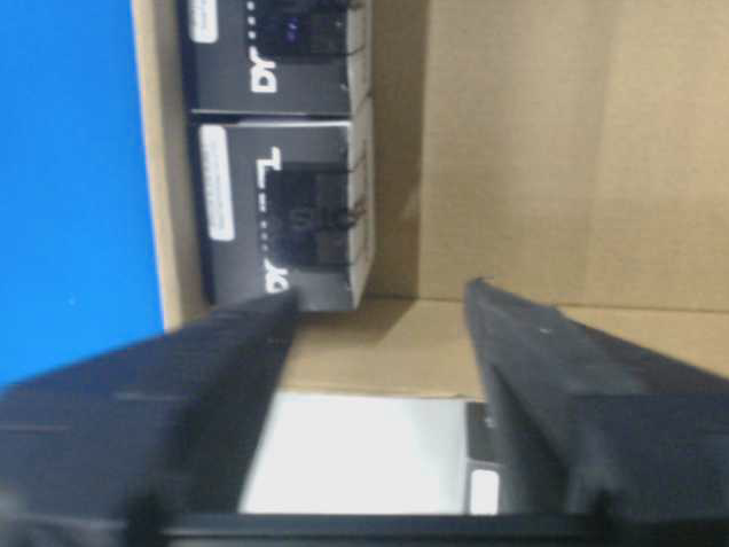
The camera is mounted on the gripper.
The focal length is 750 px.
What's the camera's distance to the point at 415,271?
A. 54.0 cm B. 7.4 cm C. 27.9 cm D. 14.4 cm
C. 27.9 cm
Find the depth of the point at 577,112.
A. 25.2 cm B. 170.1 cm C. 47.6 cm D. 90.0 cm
A. 25.2 cm
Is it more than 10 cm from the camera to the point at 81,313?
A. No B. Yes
B. Yes
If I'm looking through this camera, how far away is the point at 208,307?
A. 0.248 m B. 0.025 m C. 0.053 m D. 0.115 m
A. 0.248 m
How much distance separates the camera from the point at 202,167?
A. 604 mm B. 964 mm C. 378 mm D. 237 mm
D. 237 mm
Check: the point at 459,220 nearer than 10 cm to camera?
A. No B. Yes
A. No
